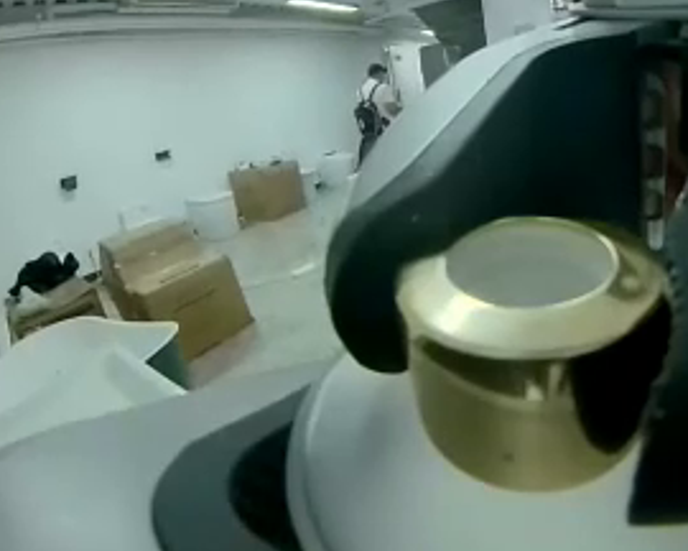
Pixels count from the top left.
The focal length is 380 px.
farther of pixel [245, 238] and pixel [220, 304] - Pixel [245, 238].
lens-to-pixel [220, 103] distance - 5.09 m.
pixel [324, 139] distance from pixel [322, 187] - 0.78 m.
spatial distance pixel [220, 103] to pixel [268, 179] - 1.20 m.
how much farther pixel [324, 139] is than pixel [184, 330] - 3.72 m.
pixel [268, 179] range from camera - 5.27 m.
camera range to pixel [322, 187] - 6.37 m.
